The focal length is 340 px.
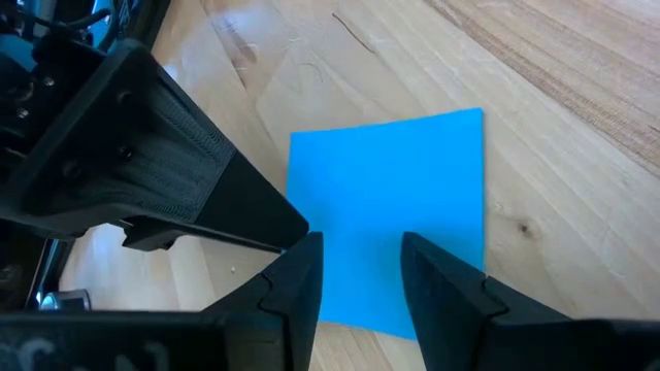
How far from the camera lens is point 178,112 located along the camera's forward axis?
10.4 cm

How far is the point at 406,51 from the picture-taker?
11.7 centimetres

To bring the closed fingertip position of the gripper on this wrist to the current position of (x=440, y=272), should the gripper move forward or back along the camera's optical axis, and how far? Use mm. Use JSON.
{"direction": "back", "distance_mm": 34}

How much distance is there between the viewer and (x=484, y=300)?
0.063m

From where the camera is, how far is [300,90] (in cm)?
15.5

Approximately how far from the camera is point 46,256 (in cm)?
50.1

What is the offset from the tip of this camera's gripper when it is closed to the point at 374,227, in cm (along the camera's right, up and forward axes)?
(0.5, 0.6, 1.0)

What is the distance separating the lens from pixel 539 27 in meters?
0.088

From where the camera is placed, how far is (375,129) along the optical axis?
12.4 centimetres

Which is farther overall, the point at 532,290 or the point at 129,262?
the point at 129,262

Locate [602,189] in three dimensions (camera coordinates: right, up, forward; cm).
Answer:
(6.3, 0.0, 7.7)

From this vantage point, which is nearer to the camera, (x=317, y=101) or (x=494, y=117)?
(x=494, y=117)

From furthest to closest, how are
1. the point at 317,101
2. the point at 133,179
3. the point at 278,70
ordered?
1. the point at 278,70
2. the point at 317,101
3. the point at 133,179

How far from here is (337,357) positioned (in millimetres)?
128

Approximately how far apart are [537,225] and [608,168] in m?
0.020

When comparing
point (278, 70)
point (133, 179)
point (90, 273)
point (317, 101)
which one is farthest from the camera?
point (90, 273)

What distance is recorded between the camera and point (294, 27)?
6.36 inches

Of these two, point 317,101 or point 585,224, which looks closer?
point 585,224

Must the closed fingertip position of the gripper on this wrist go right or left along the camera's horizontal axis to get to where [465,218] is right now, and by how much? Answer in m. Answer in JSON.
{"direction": "right", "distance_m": 0.029}

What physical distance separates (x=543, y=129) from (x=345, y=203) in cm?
6.9

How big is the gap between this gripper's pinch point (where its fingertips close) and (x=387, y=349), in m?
0.037

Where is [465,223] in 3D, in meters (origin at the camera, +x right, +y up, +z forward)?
(0.039, -0.010, 0.098)

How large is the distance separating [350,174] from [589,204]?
0.075m

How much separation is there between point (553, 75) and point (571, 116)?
12 mm

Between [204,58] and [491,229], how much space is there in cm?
21.4

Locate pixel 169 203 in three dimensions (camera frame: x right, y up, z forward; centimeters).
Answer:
(-5.0, -0.4, 10.1)

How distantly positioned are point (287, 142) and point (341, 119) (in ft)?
0.114
